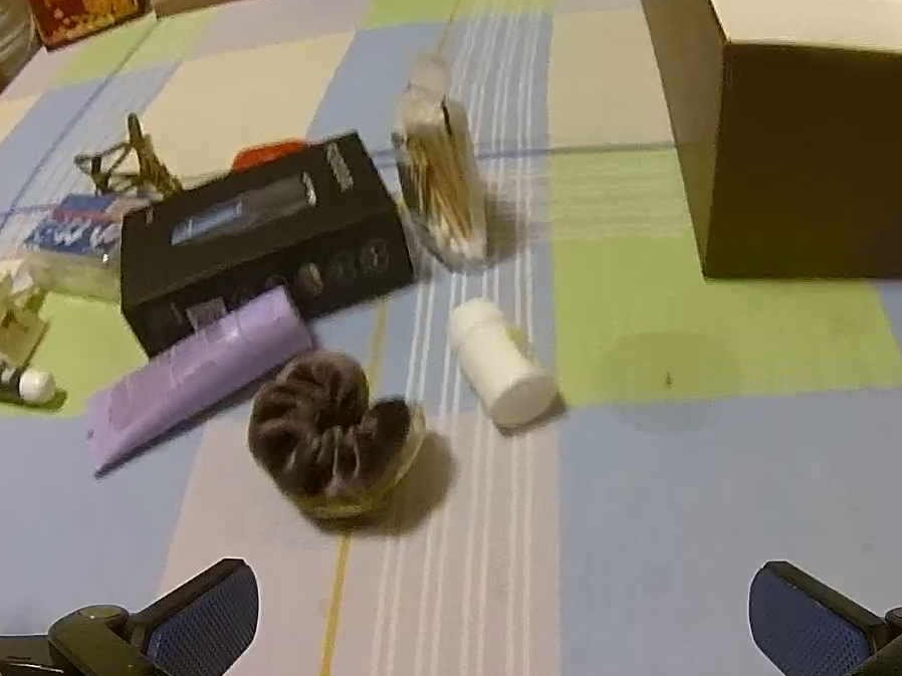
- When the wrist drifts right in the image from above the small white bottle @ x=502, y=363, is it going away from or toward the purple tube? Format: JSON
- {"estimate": "away from"}
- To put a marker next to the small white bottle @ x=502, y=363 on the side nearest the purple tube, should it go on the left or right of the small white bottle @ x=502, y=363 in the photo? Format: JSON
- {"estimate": "left"}
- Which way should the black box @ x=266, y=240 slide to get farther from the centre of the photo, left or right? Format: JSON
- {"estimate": "left"}
